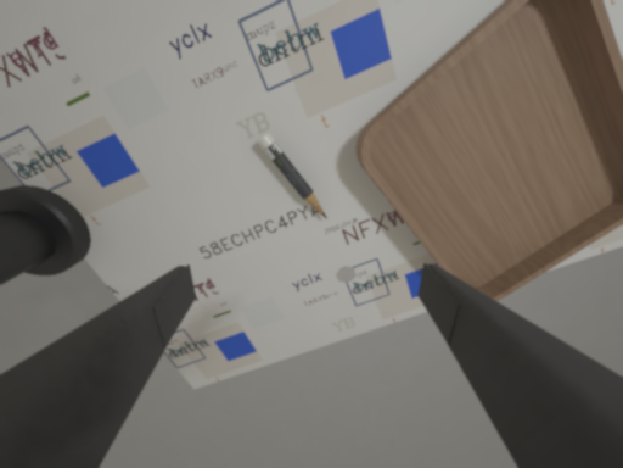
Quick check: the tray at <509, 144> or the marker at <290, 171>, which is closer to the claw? the marker
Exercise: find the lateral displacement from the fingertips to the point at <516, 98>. 188 millimeters right
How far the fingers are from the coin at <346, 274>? ~200 millimeters
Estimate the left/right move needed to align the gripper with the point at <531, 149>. 216 millimeters right
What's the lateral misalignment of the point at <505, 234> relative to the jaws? 216 millimeters right
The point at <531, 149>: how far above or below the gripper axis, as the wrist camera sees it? 35 millimeters up
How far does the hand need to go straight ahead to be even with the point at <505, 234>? ~170 millimeters
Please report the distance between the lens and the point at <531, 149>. ~260 millimeters
